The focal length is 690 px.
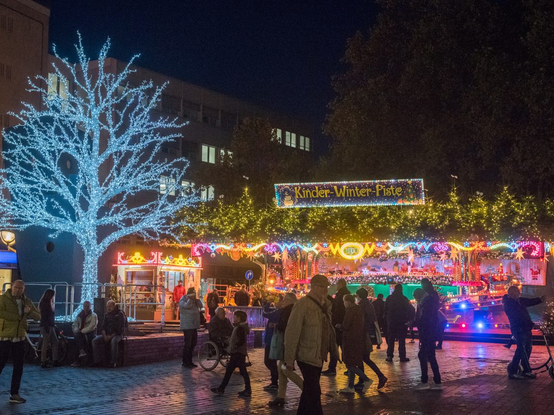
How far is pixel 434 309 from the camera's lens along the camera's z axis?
10.9 metres

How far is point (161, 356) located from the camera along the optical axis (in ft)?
51.0

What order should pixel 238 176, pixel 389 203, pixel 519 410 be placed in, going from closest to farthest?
1. pixel 519 410
2. pixel 389 203
3. pixel 238 176

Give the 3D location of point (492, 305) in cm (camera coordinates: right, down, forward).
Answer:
(714, 325, 2287)

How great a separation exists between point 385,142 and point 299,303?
21391mm

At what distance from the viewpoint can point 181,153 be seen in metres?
47.2

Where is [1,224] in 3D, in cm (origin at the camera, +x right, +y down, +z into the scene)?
(-1011, 63, 2514)

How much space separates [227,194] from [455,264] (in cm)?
1756

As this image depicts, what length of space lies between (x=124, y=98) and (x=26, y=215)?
2315cm

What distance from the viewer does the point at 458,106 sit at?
26.0 meters

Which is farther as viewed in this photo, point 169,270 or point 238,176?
point 238,176

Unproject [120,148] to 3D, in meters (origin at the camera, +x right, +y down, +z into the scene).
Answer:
(-4.66, -1.76, 20.52)

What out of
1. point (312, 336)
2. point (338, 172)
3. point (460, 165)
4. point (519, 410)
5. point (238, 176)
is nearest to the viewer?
point (312, 336)

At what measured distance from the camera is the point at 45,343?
568 inches

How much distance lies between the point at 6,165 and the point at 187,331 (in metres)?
11.1

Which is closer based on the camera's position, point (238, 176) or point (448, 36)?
point (448, 36)

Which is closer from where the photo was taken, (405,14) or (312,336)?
(312,336)

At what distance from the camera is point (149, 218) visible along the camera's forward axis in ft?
71.6

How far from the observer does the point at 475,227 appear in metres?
21.0

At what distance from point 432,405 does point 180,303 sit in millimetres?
6692

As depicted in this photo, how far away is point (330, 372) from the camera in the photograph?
12990 millimetres

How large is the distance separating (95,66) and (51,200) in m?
24.5

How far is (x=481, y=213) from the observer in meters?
21.0
